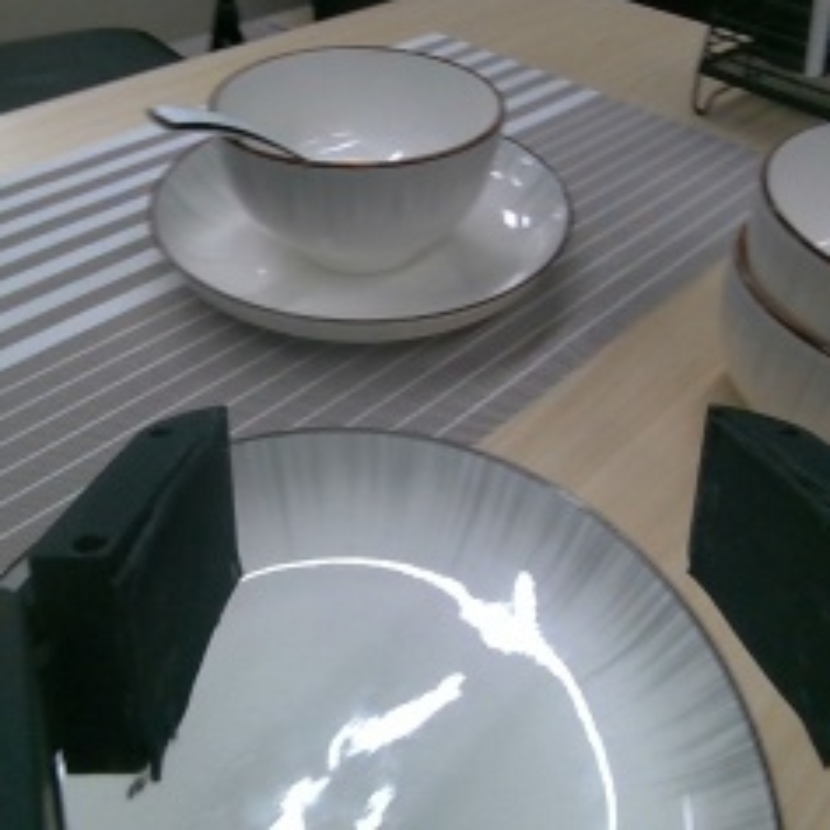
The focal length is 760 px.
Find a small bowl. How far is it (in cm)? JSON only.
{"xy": [383, 110], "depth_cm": 34.7}
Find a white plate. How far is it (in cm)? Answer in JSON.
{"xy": [194, 232], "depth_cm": 33.8}
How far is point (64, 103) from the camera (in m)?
0.47
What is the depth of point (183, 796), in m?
0.18
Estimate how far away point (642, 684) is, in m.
0.18
